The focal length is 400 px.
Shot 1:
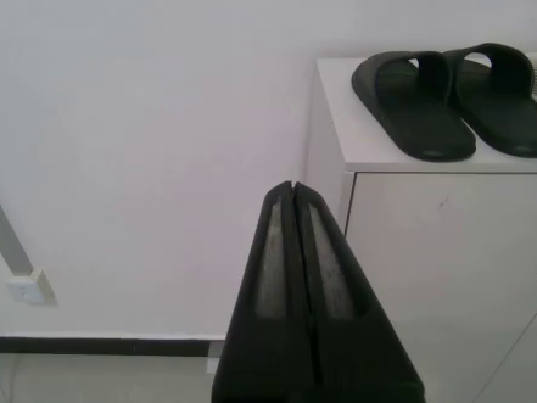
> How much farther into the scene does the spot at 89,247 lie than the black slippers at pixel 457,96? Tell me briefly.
Around 324 mm deeper.
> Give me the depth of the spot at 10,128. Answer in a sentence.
It's 536 mm away.
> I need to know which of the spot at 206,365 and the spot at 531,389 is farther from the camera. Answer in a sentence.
The more distant is the spot at 206,365.
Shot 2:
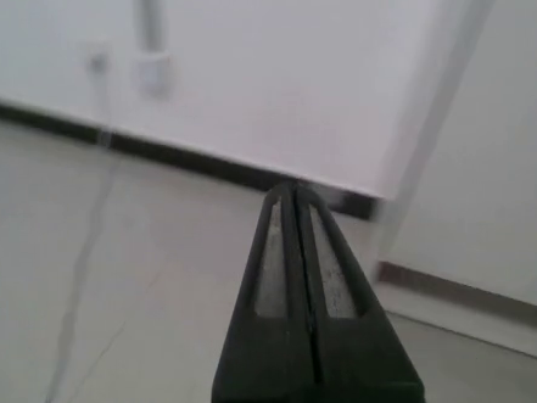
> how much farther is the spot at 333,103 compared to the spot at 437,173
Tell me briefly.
Roughly 226 mm farther from the camera.
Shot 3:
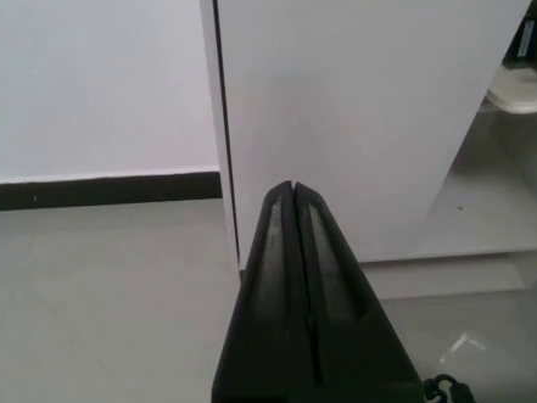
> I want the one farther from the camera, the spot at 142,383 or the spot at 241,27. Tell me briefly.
The spot at 142,383, I'd say.
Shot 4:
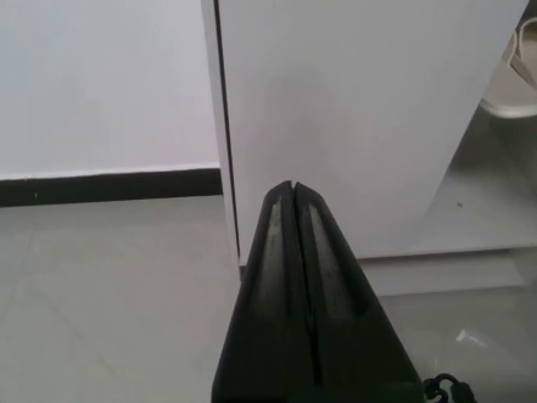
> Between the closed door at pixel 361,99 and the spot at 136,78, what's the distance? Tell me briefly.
Roughly 350 mm in a straight line.
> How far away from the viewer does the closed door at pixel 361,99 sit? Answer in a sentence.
The camera is 311 mm from the closed door at pixel 361,99.
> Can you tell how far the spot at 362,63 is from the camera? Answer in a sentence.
That's 289 mm.
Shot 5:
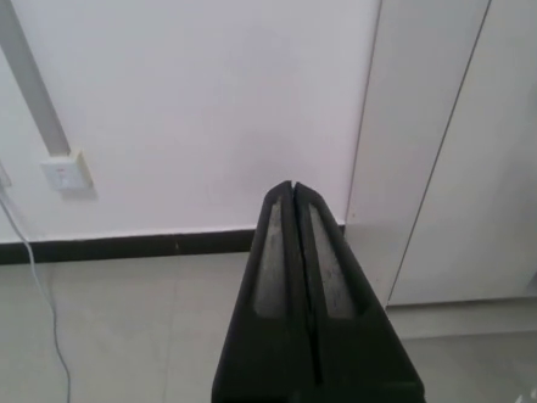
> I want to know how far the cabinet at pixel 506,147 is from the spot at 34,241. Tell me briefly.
~804 mm
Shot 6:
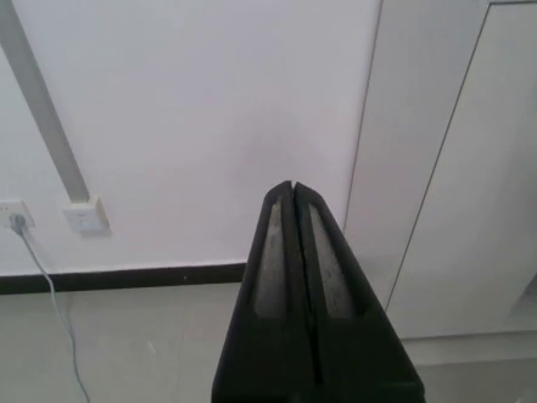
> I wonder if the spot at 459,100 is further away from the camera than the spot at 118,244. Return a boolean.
false
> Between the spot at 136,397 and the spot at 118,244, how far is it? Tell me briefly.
Roughly 298 mm in a straight line.
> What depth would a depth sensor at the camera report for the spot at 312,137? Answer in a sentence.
That's 679 mm.
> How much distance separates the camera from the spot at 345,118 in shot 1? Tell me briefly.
340 mm, roughly.
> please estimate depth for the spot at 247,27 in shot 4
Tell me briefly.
Roughly 261 mm from the viewpoint.
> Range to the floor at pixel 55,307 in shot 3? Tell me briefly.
Looks like 571 mm.
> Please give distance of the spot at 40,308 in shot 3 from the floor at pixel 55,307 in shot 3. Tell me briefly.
Roughly 21 mm in a straight line.
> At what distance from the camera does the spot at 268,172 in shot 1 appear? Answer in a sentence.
The camera is 587 mm from the spot at 268,172 in shot 1.
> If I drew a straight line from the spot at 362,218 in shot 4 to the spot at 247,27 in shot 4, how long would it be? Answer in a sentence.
My estimate is 239 mm.
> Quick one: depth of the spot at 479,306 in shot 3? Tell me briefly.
597 mm or so.
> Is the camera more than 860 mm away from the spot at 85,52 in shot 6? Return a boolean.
false
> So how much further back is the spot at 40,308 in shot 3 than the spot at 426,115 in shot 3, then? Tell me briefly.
Close to 245 mm.
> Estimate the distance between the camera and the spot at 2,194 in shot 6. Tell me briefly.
693 mm.
